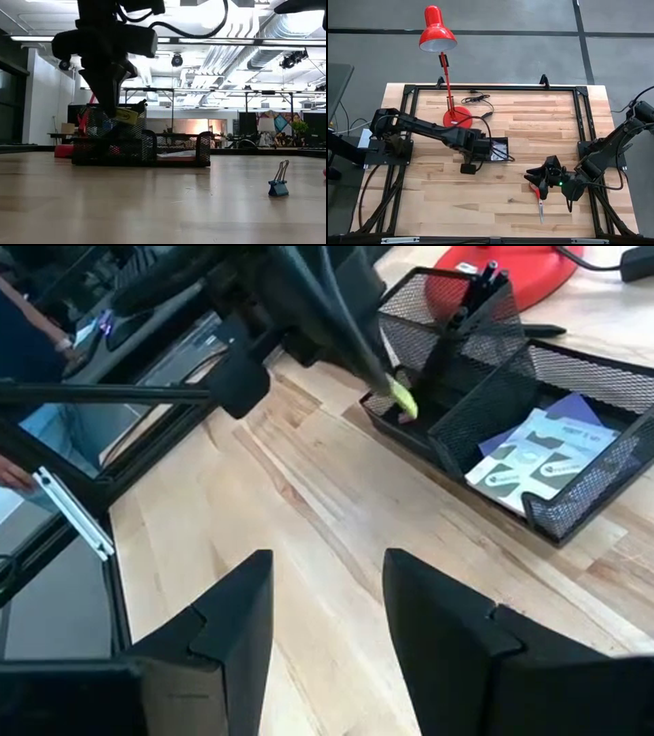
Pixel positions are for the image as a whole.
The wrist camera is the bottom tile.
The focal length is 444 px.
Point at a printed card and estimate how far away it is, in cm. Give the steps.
Pixel: (544, 450)
Edges: (496, 499), (578, 421)
Size in the image = sqrt((578 - 496)^2 + (499 - 421)^2) = 113 px
Actual size ≈ 7.8 cm
Depth = focal length * actual size / size in the image = 444 * 7.8 / 113 = 30.6 cm
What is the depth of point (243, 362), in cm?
29.0
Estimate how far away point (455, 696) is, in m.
0.069
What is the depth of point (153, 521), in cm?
56.3
